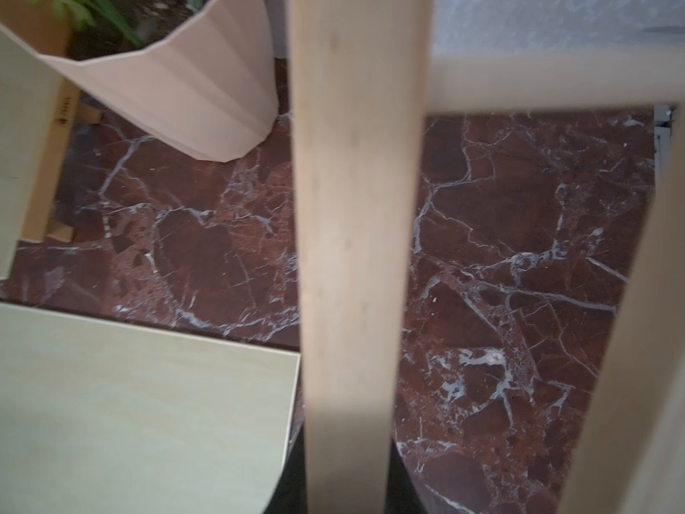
**Question:** Does the spot at <497, 318> sit beyond the 22 cm mark from the camera?
A) Yes
B) No
**Answer:** A

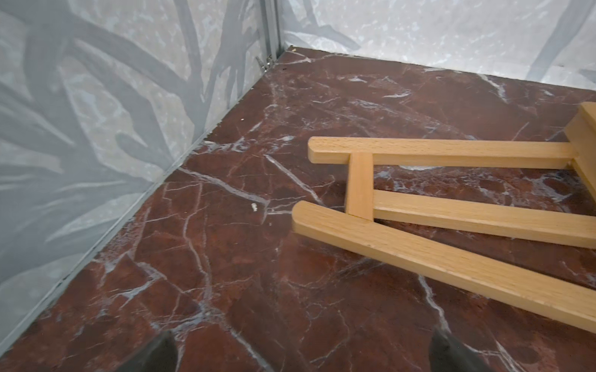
**Question:** Does the spot at <129, 195> sit beyond the 18 cm mark from the camera?
A) No
B) Yes
**Answer:** B

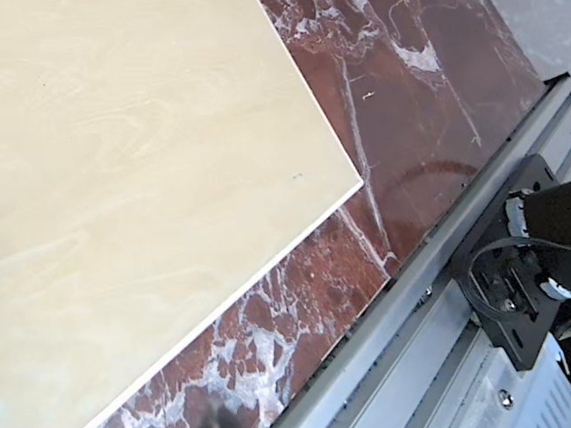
**Question:** Does the spot at <214, 253> sit beyond the 40 cm mark from the camera?
A) Yes
B) No
**Answer:** B

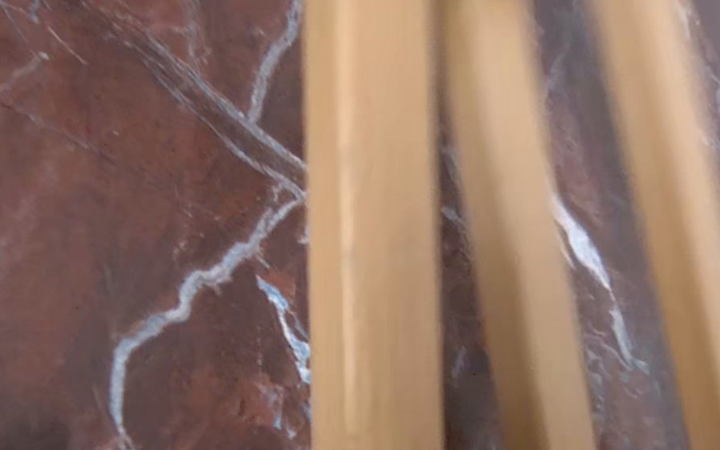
**Question:** Does the spot at <219, 30> sit beyond the 20 cm mark from the camera?
A) No
B) Yes
**Answer:** A

